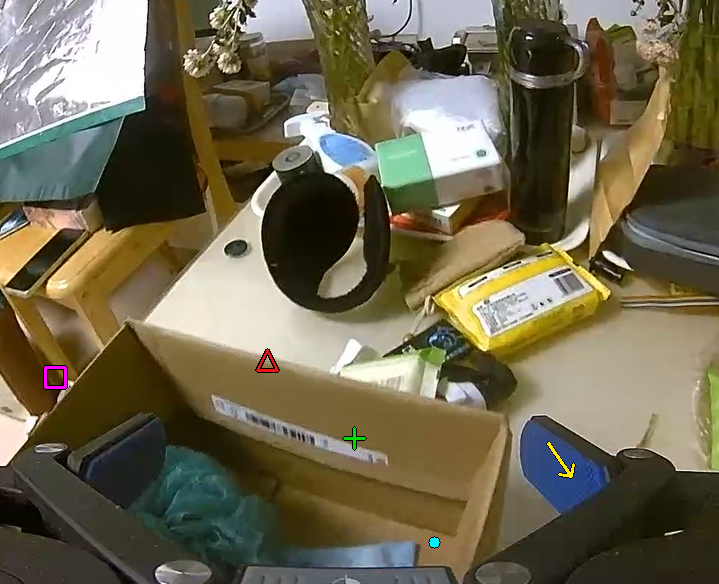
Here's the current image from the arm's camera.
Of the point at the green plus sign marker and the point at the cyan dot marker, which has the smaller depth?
The point at the green plus sign marker

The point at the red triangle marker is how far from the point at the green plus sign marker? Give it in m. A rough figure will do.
0.07 meters

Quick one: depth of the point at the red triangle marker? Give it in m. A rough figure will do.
0.30 meters

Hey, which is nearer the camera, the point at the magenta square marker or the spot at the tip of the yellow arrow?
The spot at the tip of the yellow arrow

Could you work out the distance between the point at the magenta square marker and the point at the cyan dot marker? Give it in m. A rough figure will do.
1.08 meters

